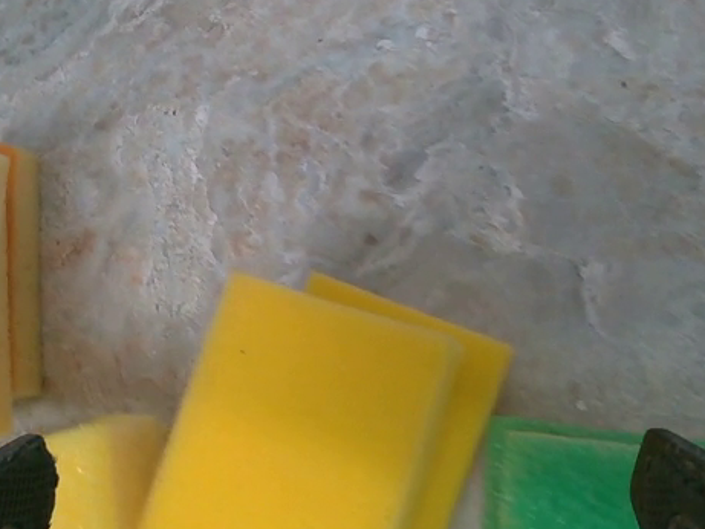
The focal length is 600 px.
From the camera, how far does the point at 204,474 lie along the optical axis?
164 millimetres

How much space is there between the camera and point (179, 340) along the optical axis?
0.789ft

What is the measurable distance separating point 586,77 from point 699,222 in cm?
6.5

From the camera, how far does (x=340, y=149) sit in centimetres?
24.0

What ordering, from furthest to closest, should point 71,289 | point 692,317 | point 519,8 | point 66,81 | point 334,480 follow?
point 66,81 → point 71,289 → point 519,8 → point 692,317 → point 334,480

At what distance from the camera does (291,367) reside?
0.165m

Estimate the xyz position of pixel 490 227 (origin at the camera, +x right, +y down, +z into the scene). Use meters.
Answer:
(0.049, -0.014, 0.217)

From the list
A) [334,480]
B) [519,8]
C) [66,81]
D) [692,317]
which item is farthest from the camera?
[66,81]

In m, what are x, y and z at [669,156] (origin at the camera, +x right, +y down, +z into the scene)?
(0.108, -0.037, 0.205)

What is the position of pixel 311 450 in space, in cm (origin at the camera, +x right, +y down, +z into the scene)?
(-1.1, 4.9, 15.9)

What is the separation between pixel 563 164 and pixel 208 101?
0.499ft

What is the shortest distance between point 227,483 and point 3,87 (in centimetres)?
25.4

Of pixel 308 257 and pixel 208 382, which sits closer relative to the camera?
pixel 208 382

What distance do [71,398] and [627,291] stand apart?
0.220 meters

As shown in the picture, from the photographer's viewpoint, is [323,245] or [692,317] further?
[323,245]

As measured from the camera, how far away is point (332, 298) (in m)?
0.199

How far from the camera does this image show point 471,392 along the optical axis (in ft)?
0.592

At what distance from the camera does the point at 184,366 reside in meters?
0.238

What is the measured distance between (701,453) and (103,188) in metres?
0.254

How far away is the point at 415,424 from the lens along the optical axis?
0.155 meters

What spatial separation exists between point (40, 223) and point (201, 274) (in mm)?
92

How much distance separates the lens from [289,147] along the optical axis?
0.809 ft
